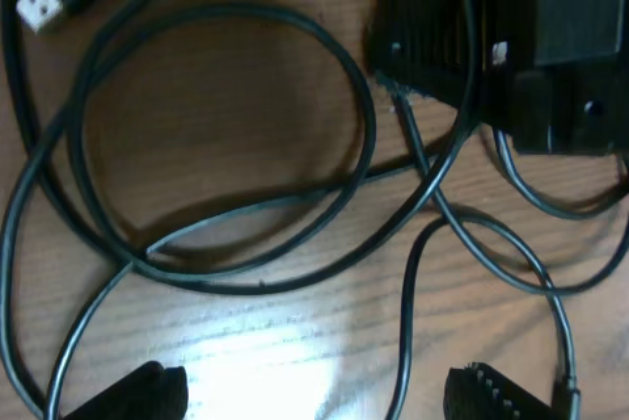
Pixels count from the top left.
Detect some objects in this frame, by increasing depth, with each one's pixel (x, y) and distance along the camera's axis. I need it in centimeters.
1. black cable: [15, 59]; 14.4 cm
2. black cable: [157, 271]; 15.8 cm
3. black cable: [566, 370]; 21.5 cm

